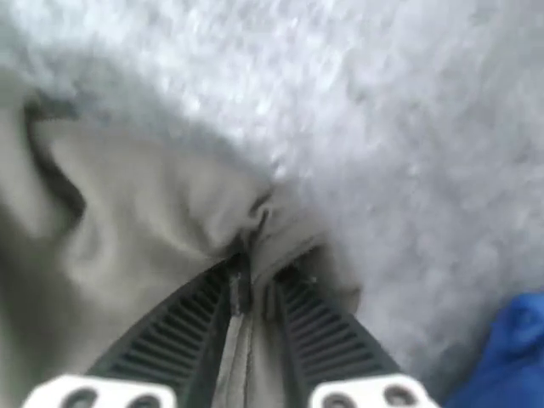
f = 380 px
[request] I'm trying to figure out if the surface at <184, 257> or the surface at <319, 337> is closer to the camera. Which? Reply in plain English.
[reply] Between the surface at <184, 257> and the surface at <319, 337>, the one more in the foreground is the surface at <319, 337>.
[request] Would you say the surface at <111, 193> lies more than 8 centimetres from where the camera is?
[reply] yes
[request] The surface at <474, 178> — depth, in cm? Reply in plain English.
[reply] The distance from the camera to the surface at <474, 178> is 12.1 centimetres.
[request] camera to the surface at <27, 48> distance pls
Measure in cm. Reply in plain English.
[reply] The z-distance from the camera to the surface at <27, 48> is 10.3 centimetres.
